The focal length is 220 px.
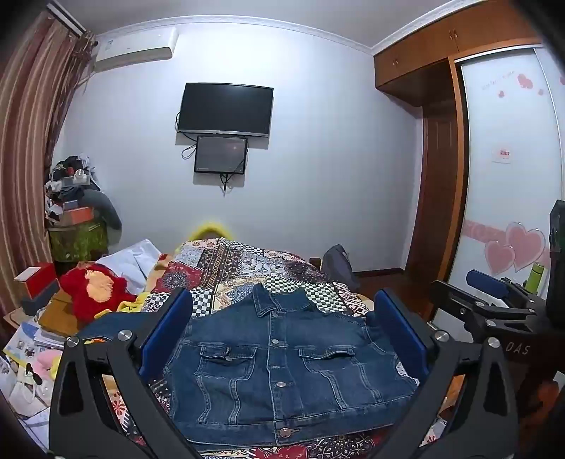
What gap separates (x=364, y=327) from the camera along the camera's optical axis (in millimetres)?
545

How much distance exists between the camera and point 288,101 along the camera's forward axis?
1.658m

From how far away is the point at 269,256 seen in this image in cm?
110.2

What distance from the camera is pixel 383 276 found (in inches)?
89.01

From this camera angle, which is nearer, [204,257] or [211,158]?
[204,257]

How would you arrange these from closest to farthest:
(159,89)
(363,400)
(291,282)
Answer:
1. (363,400)
2. (291,282)
3. (159,89)

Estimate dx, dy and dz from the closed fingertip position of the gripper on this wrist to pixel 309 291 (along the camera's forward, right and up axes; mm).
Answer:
(649, 94, -201)

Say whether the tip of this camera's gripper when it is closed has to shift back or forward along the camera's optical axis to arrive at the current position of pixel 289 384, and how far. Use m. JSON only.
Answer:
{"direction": "forward", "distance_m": 0.157}

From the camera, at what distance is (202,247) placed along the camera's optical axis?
1012 mm

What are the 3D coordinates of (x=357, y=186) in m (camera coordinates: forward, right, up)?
(1.993, 0.712, 0.393)

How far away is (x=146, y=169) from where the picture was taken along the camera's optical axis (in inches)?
59.30

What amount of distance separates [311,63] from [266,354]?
2.192 metres

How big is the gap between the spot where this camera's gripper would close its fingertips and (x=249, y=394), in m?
0.278

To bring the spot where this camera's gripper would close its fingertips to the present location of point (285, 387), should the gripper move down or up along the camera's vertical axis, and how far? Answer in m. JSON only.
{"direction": "down", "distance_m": 0.220}

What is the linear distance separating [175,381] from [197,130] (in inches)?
64.83

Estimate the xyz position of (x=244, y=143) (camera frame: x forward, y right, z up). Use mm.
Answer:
(1591, -309, 659)

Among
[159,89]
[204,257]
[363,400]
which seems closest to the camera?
[363,400]

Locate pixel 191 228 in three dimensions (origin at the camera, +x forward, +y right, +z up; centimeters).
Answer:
(172.4, -77.5, -1.1)

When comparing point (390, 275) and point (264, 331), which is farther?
point (390, 275)

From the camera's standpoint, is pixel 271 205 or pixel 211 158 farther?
pixel 271 205

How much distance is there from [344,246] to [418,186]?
1.141 meters

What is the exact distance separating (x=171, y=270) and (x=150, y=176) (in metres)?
1.148

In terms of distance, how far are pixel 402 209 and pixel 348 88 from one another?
1444 millimetres

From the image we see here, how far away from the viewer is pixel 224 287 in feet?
2.368

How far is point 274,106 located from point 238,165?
1.988ft

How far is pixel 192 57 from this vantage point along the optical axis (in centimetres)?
135.0

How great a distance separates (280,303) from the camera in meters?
0.631
